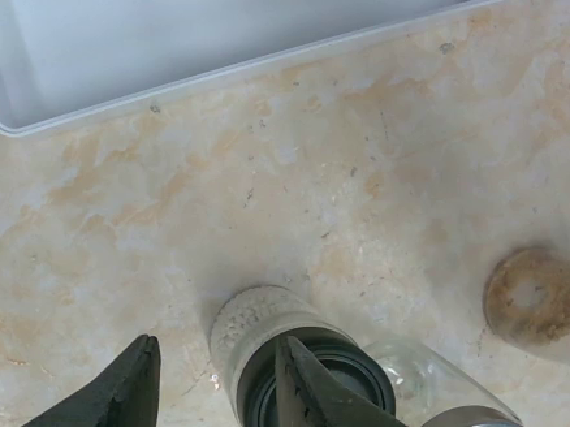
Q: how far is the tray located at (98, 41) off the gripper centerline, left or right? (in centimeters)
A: left 6.1 cm
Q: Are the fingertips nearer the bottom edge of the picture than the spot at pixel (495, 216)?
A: yes
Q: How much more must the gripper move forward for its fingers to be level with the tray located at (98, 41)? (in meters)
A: 0.195 m
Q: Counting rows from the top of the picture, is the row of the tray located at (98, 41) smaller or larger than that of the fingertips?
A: smaller
